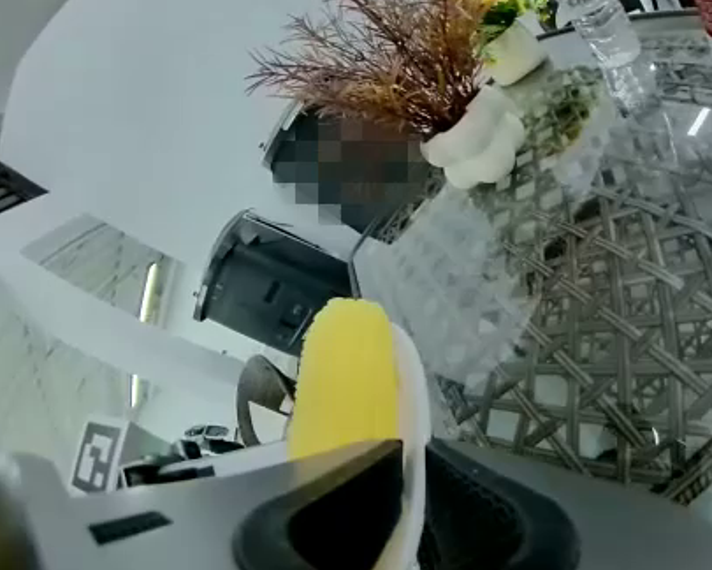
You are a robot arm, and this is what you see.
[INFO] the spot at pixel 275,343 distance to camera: 156.1 cm
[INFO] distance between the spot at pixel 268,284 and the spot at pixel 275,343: 39.6 cm
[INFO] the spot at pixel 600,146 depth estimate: 17.1 cm
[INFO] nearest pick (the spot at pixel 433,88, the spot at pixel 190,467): the spot at pixel 190,467
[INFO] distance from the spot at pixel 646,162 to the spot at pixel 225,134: 208.0 cm
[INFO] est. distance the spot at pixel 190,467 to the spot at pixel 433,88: 33.6 cm
